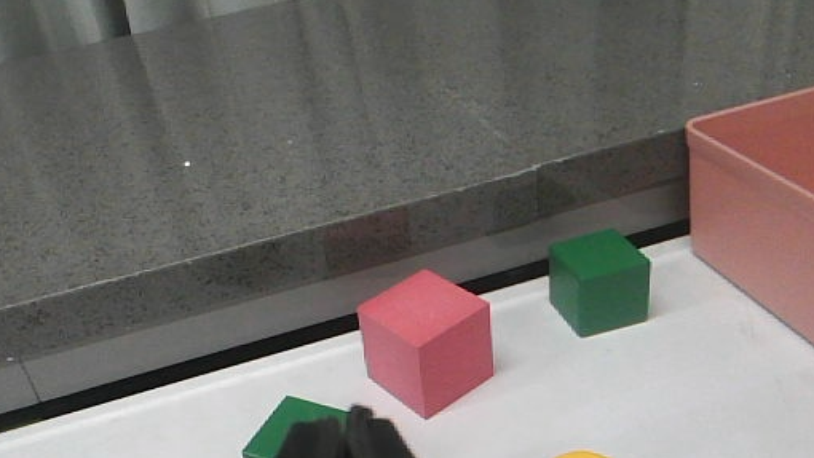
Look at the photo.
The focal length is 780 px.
Input: I'm about to grab the green cube at (x=599, y=273). How wide is it?
Output: About 6.9 cm
